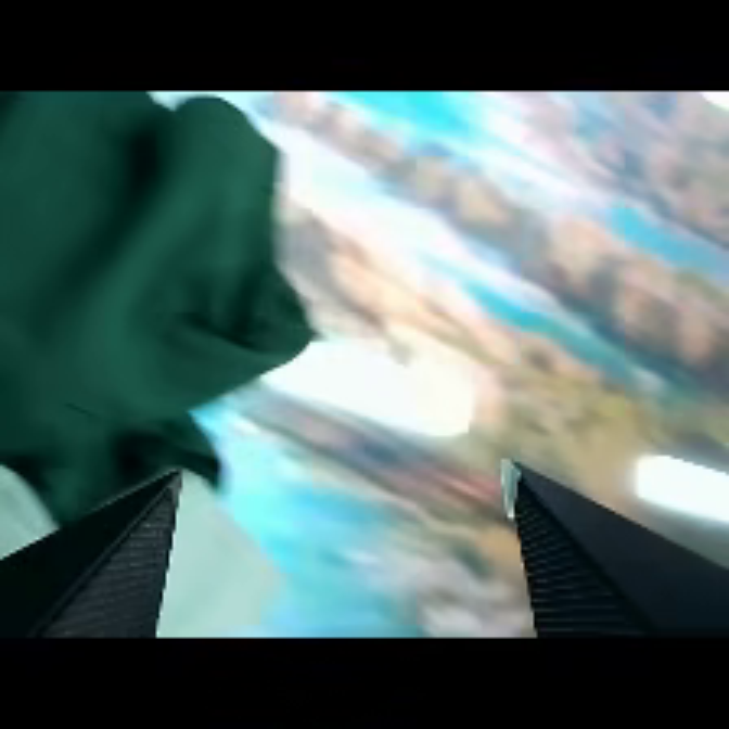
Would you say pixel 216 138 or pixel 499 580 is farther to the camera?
pixel 216 138

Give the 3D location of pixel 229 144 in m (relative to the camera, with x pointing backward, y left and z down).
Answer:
(-0.361, 0.051, -0.107)

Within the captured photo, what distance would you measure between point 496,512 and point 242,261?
0.20 m

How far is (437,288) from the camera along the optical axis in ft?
1.40

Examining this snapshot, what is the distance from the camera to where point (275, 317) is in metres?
0.38

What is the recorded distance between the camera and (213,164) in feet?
1.17

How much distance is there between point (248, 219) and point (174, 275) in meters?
0.05

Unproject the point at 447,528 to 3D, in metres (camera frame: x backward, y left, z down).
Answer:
(-0.134, -0.018, 0.026)

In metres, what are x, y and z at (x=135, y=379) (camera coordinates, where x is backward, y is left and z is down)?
(-0.340, 0.089, 0.001)

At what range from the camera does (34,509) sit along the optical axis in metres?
0.32

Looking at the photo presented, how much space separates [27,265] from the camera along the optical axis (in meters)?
0.32

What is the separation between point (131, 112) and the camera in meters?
0.34

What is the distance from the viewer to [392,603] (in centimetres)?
40.6

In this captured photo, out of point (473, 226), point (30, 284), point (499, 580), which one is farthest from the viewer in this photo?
point (473, 226)

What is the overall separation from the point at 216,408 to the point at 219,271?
2.51 inches

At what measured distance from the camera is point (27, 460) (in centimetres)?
32.2

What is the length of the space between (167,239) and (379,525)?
17.8 cm

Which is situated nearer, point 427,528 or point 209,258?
point 427,528

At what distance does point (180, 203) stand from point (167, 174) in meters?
0.01

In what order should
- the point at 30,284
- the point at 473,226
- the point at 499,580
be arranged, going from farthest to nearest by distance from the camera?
the point at 473,226 > the point at 30,284 > the point at 499,580

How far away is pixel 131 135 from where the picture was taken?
0.34m

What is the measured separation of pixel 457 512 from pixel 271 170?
0.20 m

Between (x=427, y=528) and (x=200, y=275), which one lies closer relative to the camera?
(x=427, y=528)
